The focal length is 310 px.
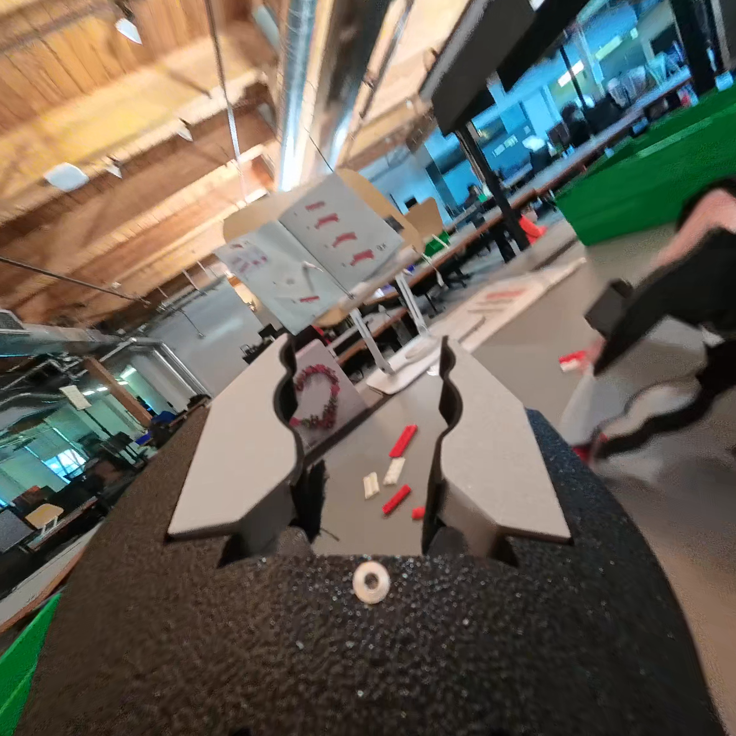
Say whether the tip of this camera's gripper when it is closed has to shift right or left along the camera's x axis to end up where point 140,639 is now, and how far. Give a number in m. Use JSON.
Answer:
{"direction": "left", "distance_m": 0.032}

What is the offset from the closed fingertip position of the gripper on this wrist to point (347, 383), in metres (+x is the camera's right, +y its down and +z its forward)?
(-0.034, 0.042, 0.361)

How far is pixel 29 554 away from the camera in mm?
2626

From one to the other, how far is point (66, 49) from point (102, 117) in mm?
429

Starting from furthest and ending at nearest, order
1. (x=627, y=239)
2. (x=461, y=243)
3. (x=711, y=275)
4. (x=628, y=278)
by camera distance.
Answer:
(x=461, y=243) → (x=627, y=239) → (x=628, y=278) → (x=711, y=275)

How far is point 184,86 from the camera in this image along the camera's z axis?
2.77 meters

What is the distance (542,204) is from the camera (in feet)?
16.08

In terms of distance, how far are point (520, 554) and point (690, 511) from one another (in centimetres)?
16.9

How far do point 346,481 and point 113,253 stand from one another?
19.867 ft

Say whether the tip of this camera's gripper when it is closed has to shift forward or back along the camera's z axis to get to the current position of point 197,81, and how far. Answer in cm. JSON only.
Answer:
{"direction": "forward", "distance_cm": 264.3}

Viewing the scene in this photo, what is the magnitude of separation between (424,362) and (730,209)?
41.8 cm

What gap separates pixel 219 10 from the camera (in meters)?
2.66

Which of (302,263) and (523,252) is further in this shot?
(523,252)

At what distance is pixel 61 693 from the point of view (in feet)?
0.14

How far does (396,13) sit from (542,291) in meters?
5.45

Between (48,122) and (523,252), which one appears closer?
(523,252)

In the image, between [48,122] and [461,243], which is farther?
[48,122]

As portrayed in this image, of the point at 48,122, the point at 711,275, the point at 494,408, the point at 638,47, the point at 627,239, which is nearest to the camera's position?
the point at 494,408

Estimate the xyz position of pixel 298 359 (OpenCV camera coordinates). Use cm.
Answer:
(-10.9, -1.3, 48.7)

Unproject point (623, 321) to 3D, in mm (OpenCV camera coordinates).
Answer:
(115, -21, 139)

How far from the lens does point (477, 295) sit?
0.69 metres

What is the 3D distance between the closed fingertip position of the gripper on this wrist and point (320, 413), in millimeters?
374

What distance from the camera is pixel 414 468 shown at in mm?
314

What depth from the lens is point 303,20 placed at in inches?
88.18

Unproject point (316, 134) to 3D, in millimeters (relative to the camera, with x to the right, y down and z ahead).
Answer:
(-702, -3181, 4203)

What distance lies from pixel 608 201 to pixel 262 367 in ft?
1.94

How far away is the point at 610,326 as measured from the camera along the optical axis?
0.15 metres
